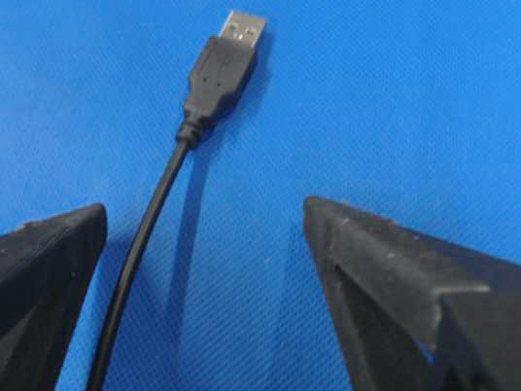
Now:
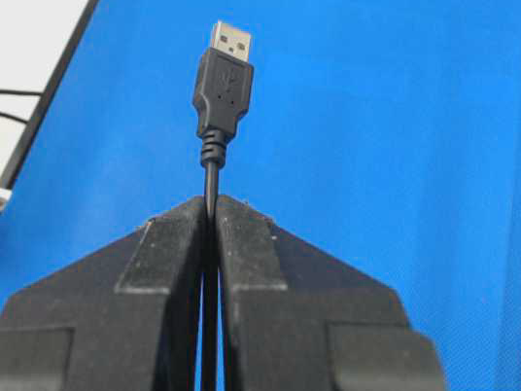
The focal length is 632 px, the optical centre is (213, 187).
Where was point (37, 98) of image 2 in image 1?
out of view
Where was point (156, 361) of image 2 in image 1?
on the gripper
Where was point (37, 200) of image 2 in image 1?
out of view
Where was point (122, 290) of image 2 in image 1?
on the gripper
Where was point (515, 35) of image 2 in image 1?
out of view
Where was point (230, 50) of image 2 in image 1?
moved
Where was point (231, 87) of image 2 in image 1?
moved
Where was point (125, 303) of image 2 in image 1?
on the gripper
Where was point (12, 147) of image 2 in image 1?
out of view
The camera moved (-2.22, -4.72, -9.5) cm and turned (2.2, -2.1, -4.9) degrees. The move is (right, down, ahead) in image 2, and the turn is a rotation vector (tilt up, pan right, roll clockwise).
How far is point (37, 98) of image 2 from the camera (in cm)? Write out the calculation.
Match in image 1: out of view, so can't triangulate
Estimated depth ~ 33.5 cm
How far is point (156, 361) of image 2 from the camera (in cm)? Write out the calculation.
Match in image 1: it moves with the camera, so can't triangulate
Estimated depth ~ 8.0 cm
